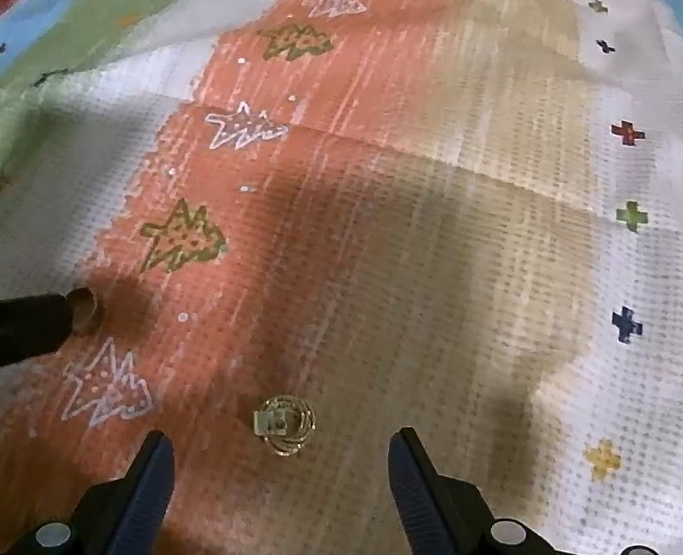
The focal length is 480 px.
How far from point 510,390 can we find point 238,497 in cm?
10.3

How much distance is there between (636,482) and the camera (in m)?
0.143

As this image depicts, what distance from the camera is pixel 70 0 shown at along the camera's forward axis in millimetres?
315

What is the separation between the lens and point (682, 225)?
7.60 inches

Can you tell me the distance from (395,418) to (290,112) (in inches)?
6.07

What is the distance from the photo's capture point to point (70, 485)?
14.2 cm

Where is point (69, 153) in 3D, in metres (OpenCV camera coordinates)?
(-0.143, -0.071, 0.220)

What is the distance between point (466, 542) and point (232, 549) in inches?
3.72

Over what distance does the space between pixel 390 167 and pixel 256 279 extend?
0.078m

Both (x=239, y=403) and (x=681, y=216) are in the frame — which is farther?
(x=681, y=216)

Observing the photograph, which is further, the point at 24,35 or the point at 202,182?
the point at 24,35

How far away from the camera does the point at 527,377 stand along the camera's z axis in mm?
164

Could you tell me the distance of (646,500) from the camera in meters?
0.139

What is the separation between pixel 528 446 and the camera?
152 mm

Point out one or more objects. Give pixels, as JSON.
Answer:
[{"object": "plain ring", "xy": [86, 310]}, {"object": "gold ornate ring", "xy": [282, 422]}]

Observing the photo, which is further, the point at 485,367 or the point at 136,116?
the point at 136,116

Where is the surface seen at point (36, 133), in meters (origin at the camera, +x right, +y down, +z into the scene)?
(-0.174, -0.090, 0.229)

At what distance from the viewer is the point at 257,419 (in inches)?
6.21
